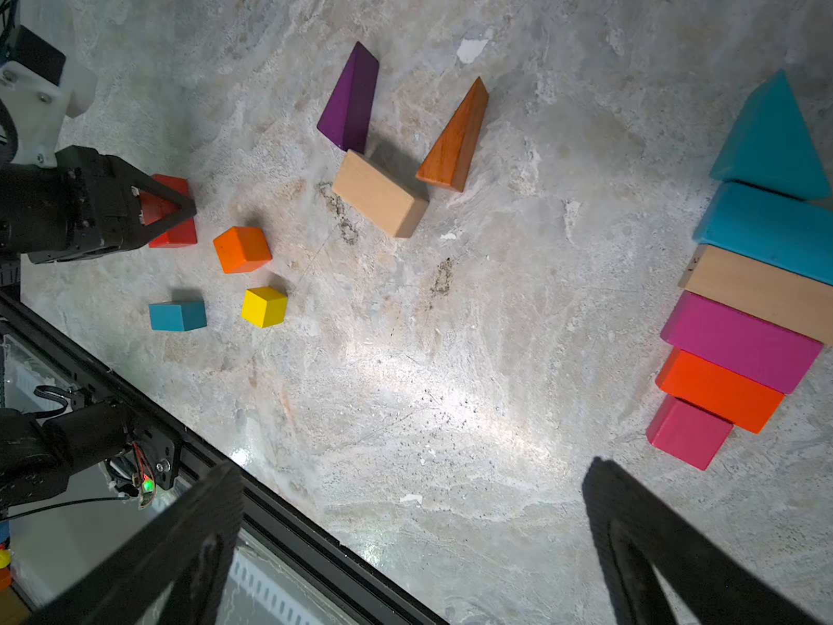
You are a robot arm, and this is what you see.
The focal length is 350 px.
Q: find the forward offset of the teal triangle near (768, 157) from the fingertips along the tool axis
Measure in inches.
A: About 4.7in, forward only.
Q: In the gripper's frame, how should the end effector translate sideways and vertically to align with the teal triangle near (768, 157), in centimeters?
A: You'd move 17.1cm to the right and 7.3cm up.
